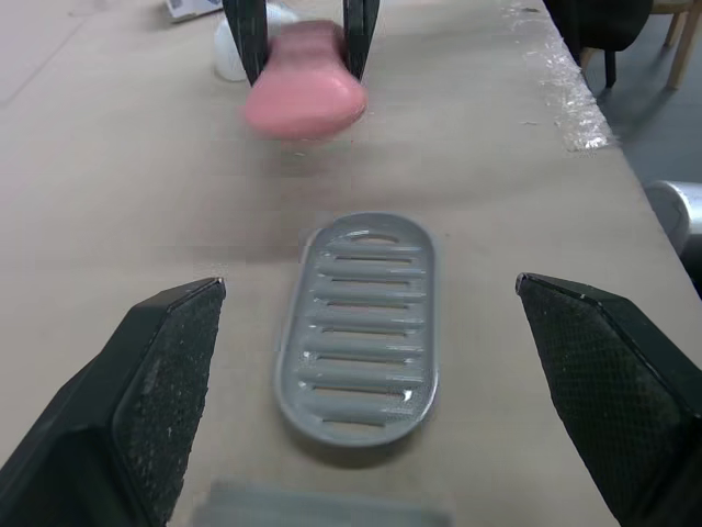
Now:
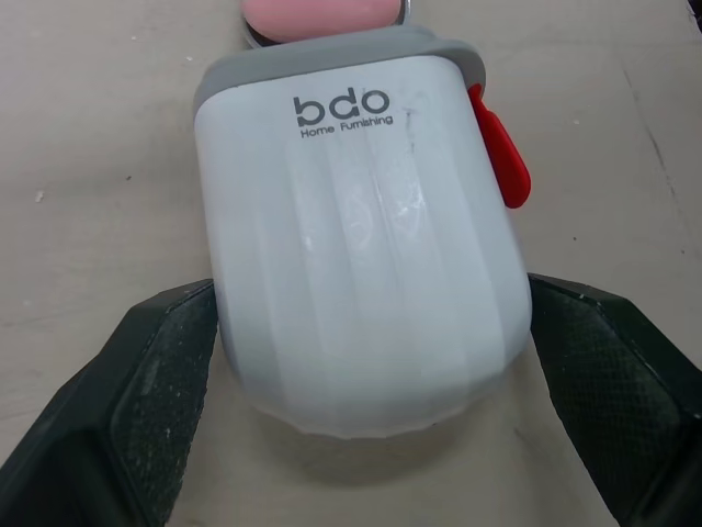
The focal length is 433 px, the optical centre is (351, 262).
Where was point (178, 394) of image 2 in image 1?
on the gripper
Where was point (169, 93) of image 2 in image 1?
hidden
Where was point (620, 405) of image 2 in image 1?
on the gripper
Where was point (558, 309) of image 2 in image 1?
on the gripper
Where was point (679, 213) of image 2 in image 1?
out of view
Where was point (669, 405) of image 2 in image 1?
on the gripper
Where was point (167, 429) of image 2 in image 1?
on the gripper
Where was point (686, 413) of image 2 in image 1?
on the gripper
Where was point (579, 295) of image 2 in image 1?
on the gripper
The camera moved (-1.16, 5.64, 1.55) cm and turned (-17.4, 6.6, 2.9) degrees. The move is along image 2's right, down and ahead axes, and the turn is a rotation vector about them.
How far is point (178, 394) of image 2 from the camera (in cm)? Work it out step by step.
Same point in image 1: it moves with the camera, so can't triangulate
Depth by eye: about 7.2 cm
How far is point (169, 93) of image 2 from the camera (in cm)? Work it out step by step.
Same point in image 1: hidden, so can't triangulate
Depth by eye: about 14.9 cm
